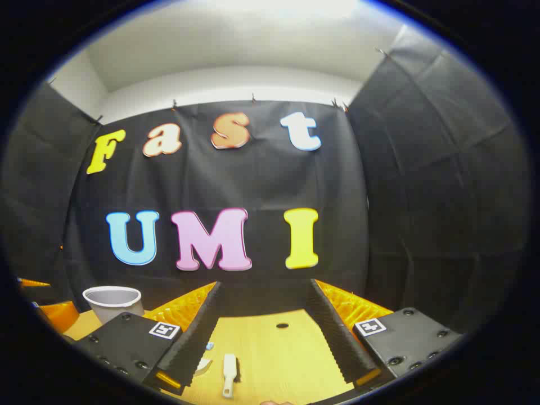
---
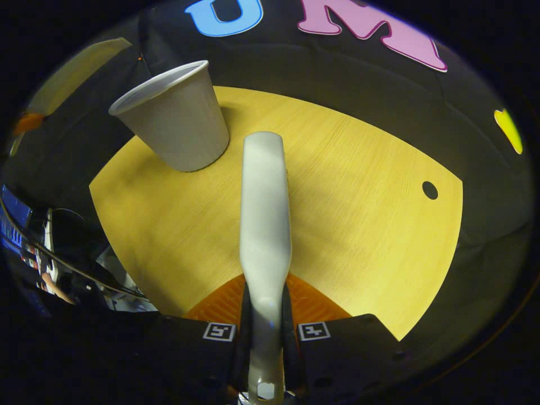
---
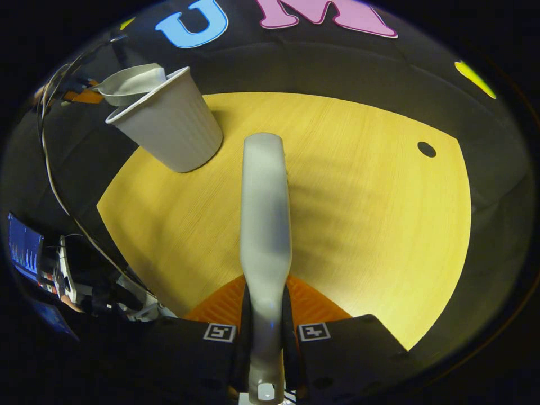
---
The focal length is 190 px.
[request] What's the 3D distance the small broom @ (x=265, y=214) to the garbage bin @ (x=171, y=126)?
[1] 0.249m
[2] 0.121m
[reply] 1
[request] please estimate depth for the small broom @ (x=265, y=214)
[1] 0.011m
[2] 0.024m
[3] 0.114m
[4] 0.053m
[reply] 3
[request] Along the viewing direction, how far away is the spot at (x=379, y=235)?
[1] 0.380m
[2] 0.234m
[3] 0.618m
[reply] 2
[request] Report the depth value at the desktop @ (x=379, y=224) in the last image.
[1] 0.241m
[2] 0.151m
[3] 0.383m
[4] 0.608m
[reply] 1
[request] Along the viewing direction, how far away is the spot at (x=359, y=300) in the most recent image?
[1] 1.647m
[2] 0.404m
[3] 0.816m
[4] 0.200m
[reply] 4
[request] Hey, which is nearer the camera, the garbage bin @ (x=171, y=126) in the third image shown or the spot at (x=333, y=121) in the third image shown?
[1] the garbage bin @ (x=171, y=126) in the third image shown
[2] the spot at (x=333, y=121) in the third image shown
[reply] 1
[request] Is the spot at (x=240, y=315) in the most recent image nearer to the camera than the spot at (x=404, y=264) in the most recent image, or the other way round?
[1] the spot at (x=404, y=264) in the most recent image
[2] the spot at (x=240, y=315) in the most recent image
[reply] 2
